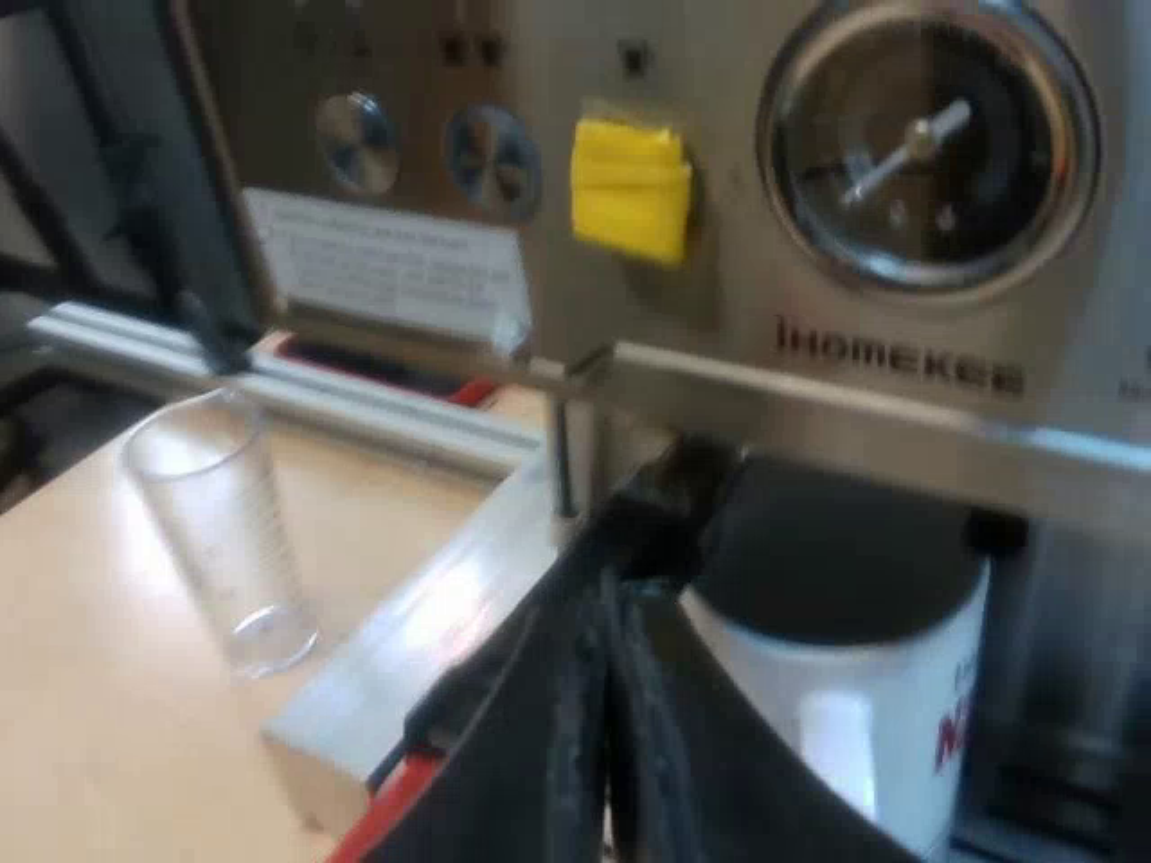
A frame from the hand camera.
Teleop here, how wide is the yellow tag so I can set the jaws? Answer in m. 0.021 m
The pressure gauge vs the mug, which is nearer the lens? the pressure gauge
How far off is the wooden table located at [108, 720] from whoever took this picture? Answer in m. 0.473 m
